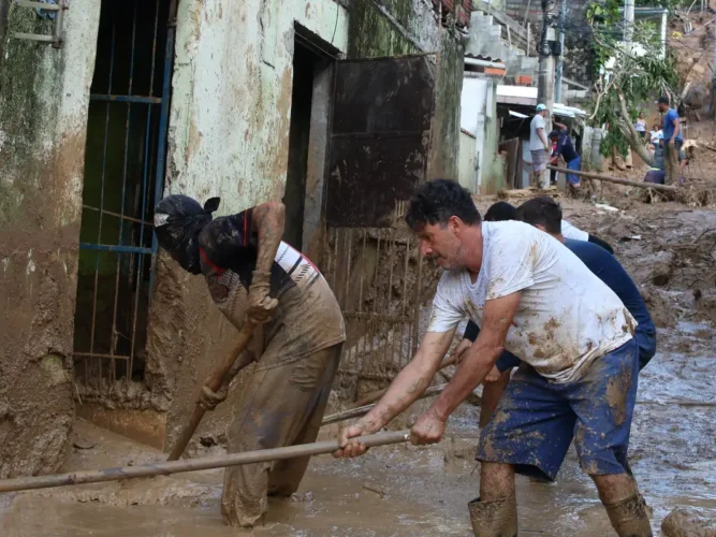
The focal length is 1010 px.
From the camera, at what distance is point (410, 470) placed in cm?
598

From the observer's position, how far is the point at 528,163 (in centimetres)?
2349

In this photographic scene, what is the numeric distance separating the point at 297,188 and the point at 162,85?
282cm

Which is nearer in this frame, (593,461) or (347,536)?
(593,461)

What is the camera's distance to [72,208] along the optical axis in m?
5.17

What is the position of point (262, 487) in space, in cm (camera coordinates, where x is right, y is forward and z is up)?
(-43, 451, -98)

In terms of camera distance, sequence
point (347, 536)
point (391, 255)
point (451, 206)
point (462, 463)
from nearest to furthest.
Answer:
1. point (451, 206)
2. point (347, 536)
3. point (462, 463)
4. point (391, 255)

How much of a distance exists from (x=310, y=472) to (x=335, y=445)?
2097 millimetres

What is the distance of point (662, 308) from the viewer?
10.8 m

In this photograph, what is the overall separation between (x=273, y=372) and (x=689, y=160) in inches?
969

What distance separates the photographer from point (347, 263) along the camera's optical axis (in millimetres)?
7998

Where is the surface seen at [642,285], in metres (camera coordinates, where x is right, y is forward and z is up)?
(3.39, 11.89, -0.20)

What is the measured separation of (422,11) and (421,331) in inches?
130

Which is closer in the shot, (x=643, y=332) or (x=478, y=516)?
(x=478, y=516)

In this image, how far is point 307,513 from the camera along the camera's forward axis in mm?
4915

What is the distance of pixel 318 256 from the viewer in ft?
26.7

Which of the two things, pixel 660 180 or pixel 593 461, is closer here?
pixel 593 461

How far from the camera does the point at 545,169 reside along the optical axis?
60.8 ft

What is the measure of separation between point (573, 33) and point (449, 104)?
60.9 ft

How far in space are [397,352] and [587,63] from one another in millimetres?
24990

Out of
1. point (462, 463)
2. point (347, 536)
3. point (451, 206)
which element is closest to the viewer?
point (451, 206)

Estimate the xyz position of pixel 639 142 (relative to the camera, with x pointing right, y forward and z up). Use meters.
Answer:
(6.85, 24.33, 3.07)

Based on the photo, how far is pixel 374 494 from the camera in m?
5.36
